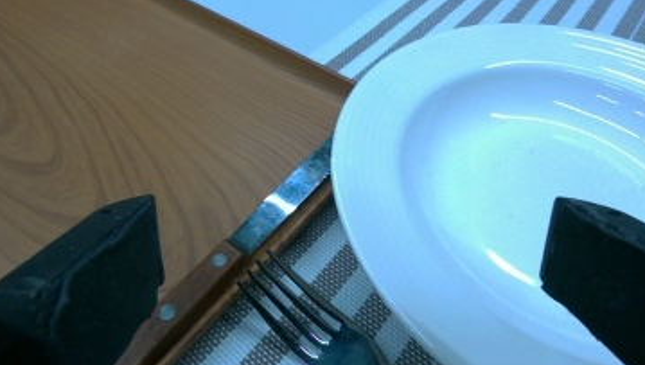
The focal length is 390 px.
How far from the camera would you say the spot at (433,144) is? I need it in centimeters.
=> 19.5 centimeters
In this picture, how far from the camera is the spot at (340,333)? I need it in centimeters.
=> 15.2 centimeters
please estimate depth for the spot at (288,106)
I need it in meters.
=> 0.228 meters
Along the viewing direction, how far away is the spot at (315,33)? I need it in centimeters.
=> 28.0 centimeters
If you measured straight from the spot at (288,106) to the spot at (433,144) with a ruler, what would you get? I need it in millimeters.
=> 86 millimeters
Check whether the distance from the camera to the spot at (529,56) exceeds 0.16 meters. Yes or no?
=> yes
